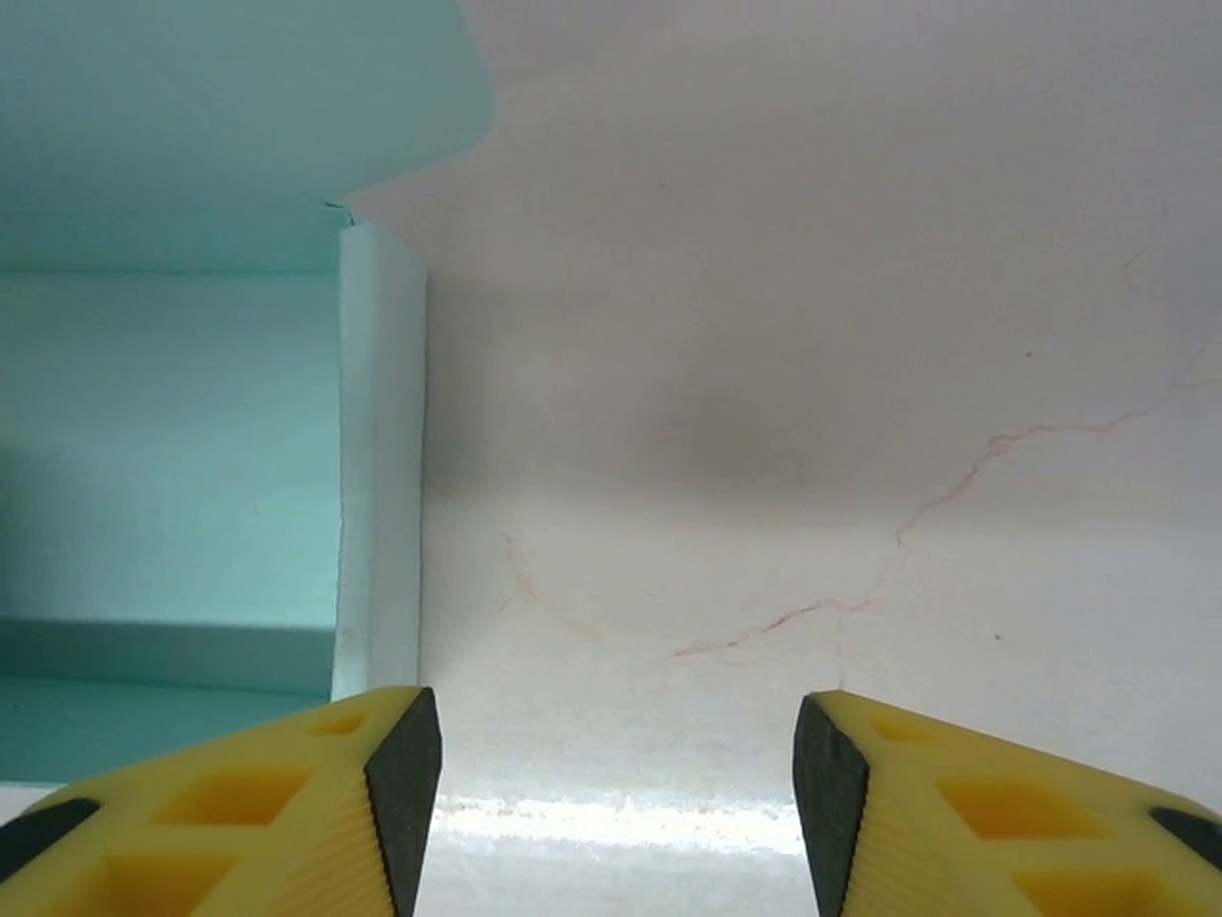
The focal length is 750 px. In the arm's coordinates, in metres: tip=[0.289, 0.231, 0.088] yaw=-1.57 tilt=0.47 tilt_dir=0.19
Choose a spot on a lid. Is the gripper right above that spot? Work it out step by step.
Lid: at (184, 134)
Where the gripper would land: (646, 608)
Gap right in the picture ≈ -0.108 m
Gap up in the picture ≈ 0.107 m
Picture right, in the arm's axes = (cos(yaw), sin(yaw)) = (cos(-1.57), sin(-1.57)) = (0.001, -1.000)
Picture up, in the arm's axes = (-sin(yaw), cos(yaw)) = (1.000, 0.001)
Move = gap right × picture right + gap up × picture up = -0.108 × (0.001, -1.000) + 0.107 × (1.000, 0.001) = (0.107, 0.108) m
New position = tip + move = (0.289, 0.231) + (0.107, 0.108) = (0.396, 0.339) m
Length of the move = √(0.107² + 0.108²) = 0.152 m
Lined up (within 0.02 m)? 0.152 ≥ 0.02, so no
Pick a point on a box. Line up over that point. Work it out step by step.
Box: at (214, 339)
Where the gripper would land: (646, 608)
Gap right in the picture ≈ -0.102 m
Gap up in the picture ≈ 0.060 m
Picture right, in the arm's axes = (cos(yaw), sin(yaw)) = (cos(-1.57), sin(-1.57)) = (0.001, -1.000)
Picture up, in the arm's axes = (-sin(yaw), cos(yaw)) = (1.000, 0.001)
Move = gap right × picture right + gap up × picture up = -0.102 × (0.001, -1.000) + 0.060 × (1.000, 0.001) = (0.060, 0.102) m
New position = tip + move = (0.289, 0.231) + (0.060, 0.102) = (0.349, 0.333) m
Length of the move = √(0.060² + 0.102²) = 0.118 m
Lined up to begin with (within 0.02 m)? 0.118 ≥ 0.02, so no
